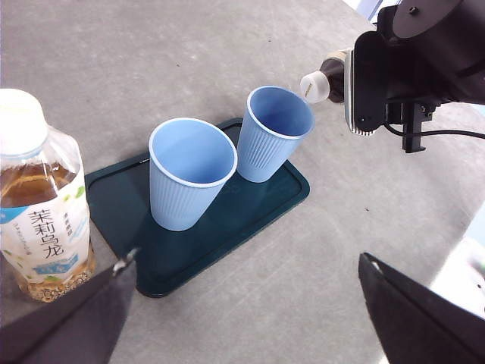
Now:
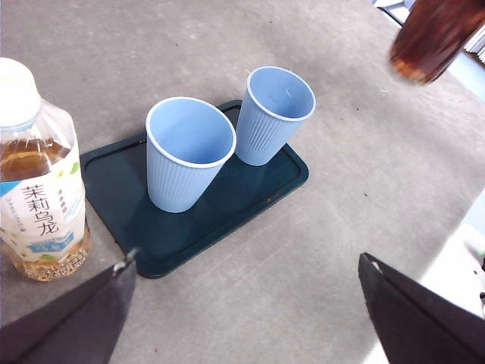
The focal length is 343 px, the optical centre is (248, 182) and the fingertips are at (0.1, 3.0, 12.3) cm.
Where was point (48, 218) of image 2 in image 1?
[53, 240]
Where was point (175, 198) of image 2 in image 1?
[178, 216]
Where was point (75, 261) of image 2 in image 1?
[79, 281]
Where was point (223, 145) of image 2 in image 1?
[224, 164]
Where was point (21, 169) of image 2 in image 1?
[28, 195]
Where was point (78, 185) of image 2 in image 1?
[83, 208]
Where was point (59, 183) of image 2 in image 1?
[65, 207]
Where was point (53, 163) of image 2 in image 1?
[59, 188]
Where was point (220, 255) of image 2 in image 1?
[223, 273]
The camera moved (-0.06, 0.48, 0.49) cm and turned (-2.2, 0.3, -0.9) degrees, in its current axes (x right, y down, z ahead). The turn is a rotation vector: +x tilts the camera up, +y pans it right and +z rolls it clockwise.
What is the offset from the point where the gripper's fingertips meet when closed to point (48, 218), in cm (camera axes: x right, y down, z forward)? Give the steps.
In image 1: (53, 240)
Lens distortion: small
With the camera's turn undone = (53, 240) rotated by (2.2, -0.3, 0.9) degrees = (51, 224)
Disparity in y = 224 - 218 = 6 px, too small to triangulate
Estimated depth ≈ 22.6 cm
Right of the camera = (x - centre x) · depth / focal length = (48 - 248) · 22.6 / 343 = -13.2 cm
Down from the camera = (y - centre y) · depth / focal length = (218 - 182) · 22.6 / 343 = 2.4 cm
From the fingertips = (right, down, depth) - fingertips = (-13.2, 2.4, 22.6) - (0.1, 3.0, 12.3) = (-13.3, -0.6, 10.3) cm
Between the fingers? no
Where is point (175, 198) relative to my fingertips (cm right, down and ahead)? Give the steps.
In image 1: (178, 216)
Lens distortion: small
With the camera's turn undone = (178, 216) rotated by (2.2, -0.3, 0.9) degrees = (176, 202)
Disparity in y = 202 - 198 = 4 px, too small to triangulate
Estimated depth ≈ 35.5 cm
Right of the camera = (x - centre x) · depth / focal length = (175 - 248) · 35.5 / 343 = -7.6 cm
Down from the camera = (y - centre y) · depth / focal length = (198 - 182) · 35.5 / 343 = 1.7 cm
From the fingertips = (right, down, depth) - fingertips = (-7.6, 1.7, 35.5) - (0.1, 3.0, 12.3) = (-7.7, -1.3, 23.2) cm
Between the fingers? no
